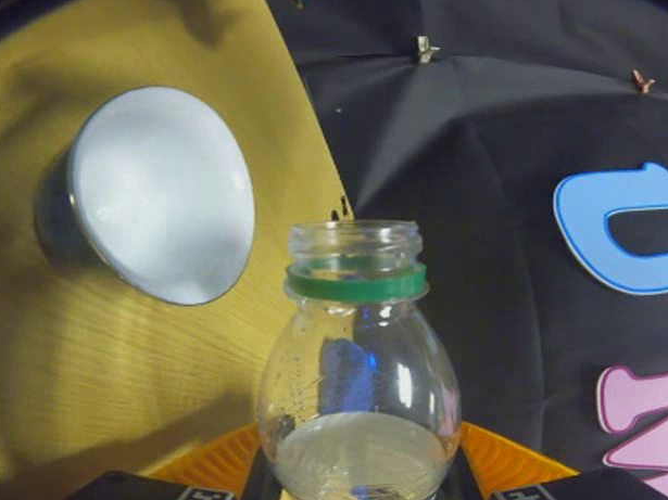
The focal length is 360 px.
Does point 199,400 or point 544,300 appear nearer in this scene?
point 199,400

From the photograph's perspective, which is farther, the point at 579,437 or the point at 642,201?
the point at 642,201

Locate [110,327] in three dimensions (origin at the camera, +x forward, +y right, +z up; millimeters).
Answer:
(86, -69, -24)

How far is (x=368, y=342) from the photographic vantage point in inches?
3.29

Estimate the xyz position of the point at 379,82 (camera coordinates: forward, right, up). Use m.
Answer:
(0.573, 0.077, 0.358)

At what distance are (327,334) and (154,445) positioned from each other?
8.0 centimetres

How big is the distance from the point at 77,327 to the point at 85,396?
0.022 meters

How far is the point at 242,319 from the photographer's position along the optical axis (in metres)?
0.179

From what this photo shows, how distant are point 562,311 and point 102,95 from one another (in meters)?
0.534

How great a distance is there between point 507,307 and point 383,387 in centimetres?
43.5

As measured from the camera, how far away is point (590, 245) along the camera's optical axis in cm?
42.4

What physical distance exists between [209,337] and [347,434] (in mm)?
88

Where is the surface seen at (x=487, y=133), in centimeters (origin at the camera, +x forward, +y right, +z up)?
(52.2, 25.5, 23.5)

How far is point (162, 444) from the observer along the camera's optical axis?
0.094m

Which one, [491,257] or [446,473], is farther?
[491,257]

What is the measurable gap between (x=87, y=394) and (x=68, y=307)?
0.028m

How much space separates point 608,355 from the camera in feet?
1.124

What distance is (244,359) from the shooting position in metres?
0.175

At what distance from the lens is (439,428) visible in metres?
0.081

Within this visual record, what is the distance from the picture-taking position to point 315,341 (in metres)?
0.086

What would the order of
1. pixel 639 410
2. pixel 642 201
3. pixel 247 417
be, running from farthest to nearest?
pixel 642 201 → pixel 639 410 → pixel 247 417

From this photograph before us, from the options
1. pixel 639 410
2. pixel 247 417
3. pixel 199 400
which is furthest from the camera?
pixel 639 410

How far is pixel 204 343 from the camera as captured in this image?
0.139 metres
